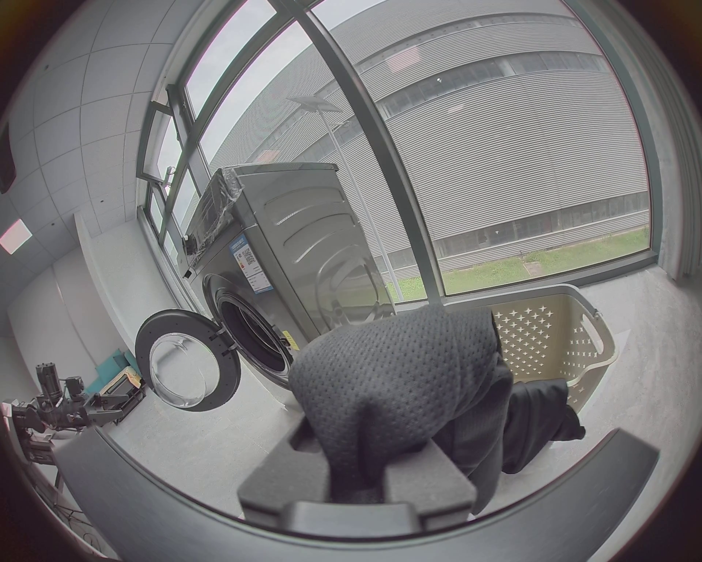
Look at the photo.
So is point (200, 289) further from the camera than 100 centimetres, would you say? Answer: No.
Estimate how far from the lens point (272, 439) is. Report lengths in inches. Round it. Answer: I'd say 25 inches.
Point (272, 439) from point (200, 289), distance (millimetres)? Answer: Just about 698 millimetres.
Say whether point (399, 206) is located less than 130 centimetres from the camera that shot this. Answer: Yes.
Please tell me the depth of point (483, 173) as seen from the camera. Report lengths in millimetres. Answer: Approximately 675 millimetres.
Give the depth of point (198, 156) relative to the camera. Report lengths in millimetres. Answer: About 1269 millimetres from the camera.
